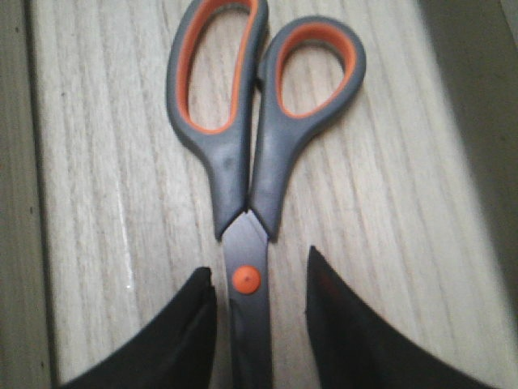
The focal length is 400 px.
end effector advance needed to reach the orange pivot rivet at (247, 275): 1 inch
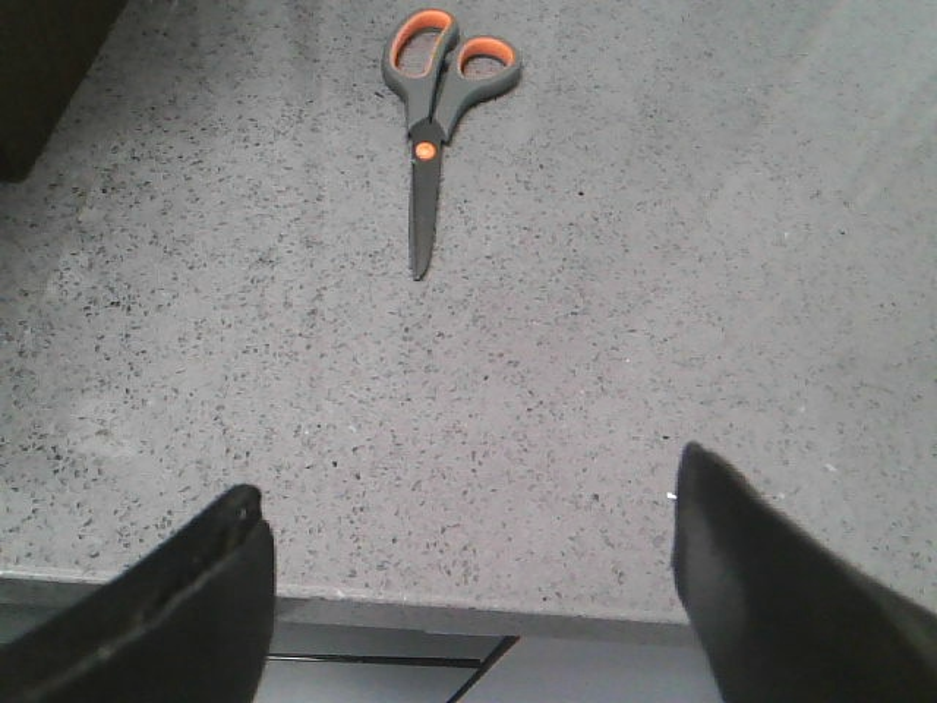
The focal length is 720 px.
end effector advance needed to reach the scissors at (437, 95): 13 inches
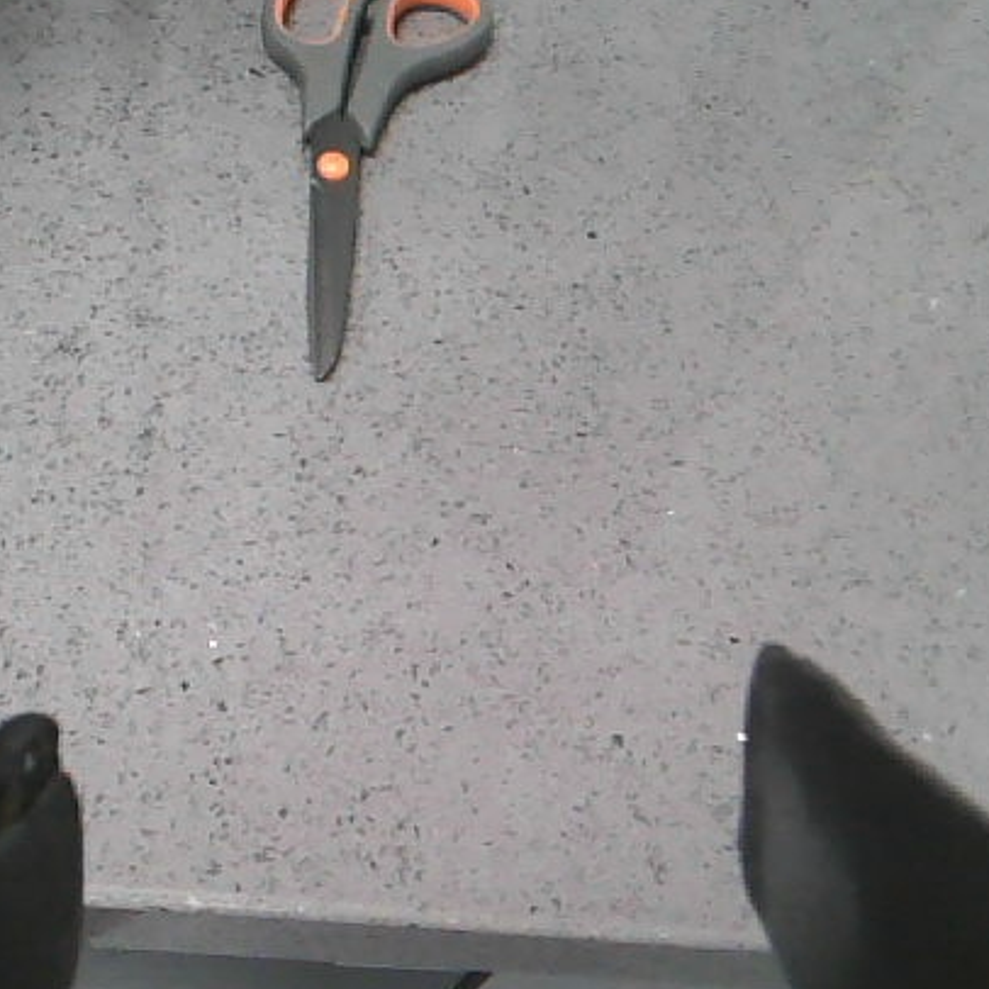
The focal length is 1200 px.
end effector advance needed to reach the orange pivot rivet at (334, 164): 11 inches
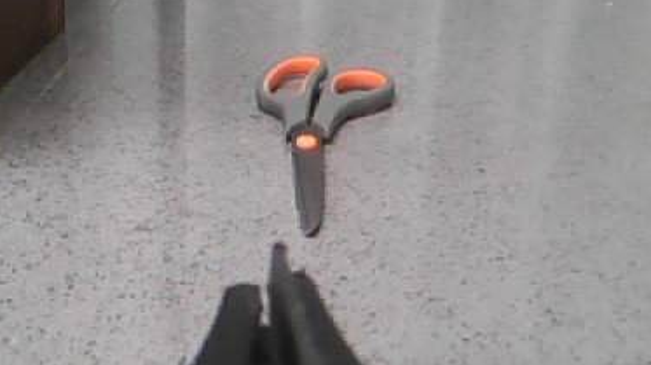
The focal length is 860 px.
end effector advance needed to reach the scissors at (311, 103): 14 inches
